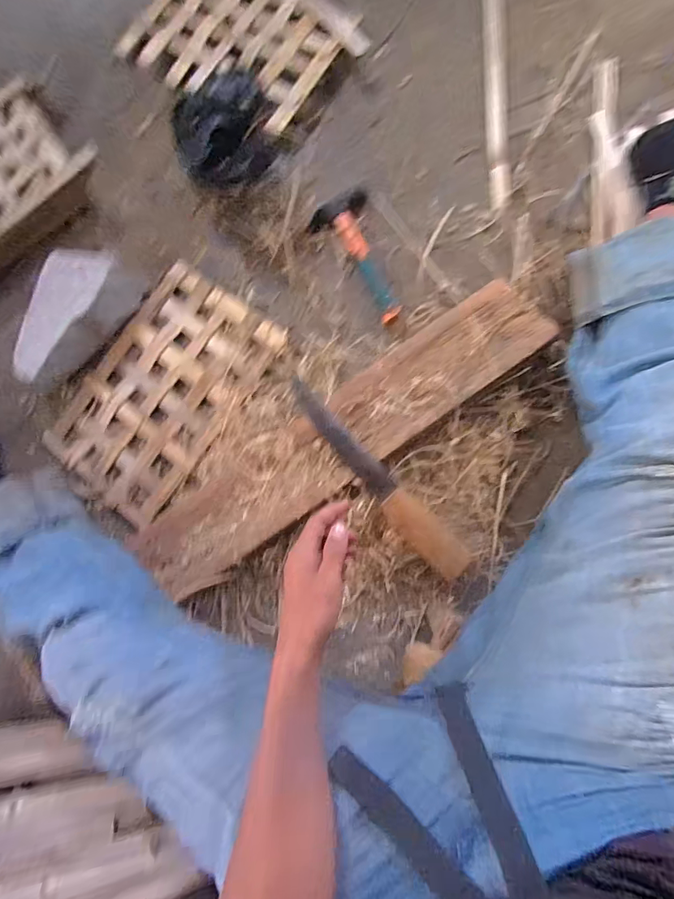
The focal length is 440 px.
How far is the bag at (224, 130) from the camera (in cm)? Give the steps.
Opposite edges: (227, 71), (227, 190)
Real size ≈ 17.7 cm
Size in pixels = 190 - 71 = 119 px
Depth = focal length · real size / size in pixels = 440 · 17.7 / 119 = 65.4 cm
